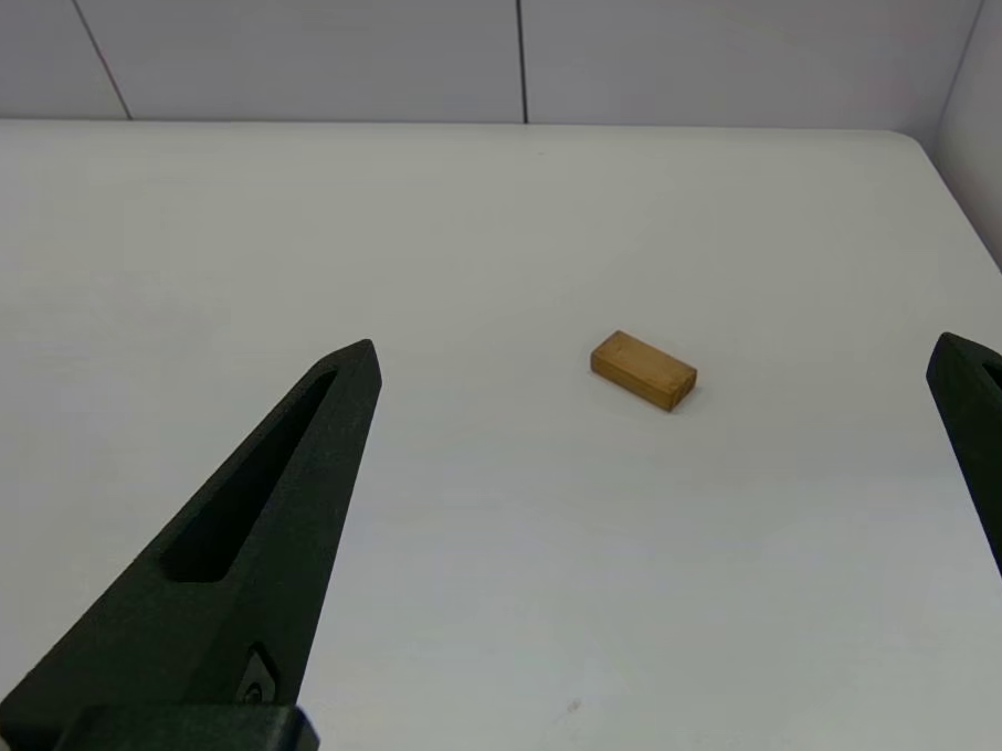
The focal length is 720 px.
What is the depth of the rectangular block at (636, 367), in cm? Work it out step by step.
True span ≈ 6.3 cm
Edges: (597, 347), (688, 393)
Span in the image = √((688 − 597)² + (393 − 347)²) = 102 px
Distance = focal length × true span ÷ span in the image = 720 × 6.3 ÷ 102 = 44.5 cm
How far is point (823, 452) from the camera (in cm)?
40.1
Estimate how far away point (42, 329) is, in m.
0.484
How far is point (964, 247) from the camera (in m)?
0.555
